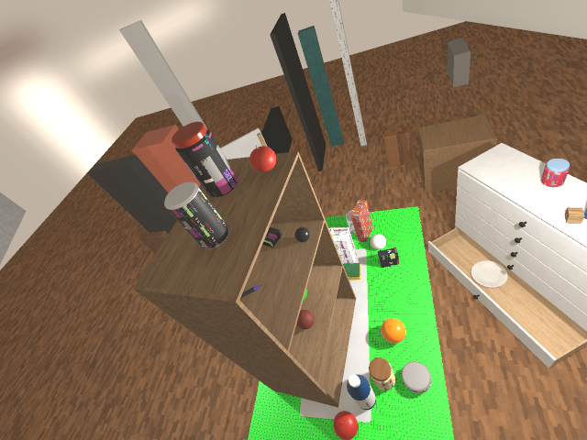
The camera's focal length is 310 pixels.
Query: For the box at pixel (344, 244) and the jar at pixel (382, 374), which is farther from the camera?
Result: box
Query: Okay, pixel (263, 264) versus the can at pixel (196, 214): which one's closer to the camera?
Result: can at pixel (196, 214)
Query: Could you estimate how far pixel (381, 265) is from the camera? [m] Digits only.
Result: 1.25
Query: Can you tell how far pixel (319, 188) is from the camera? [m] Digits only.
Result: 2.88
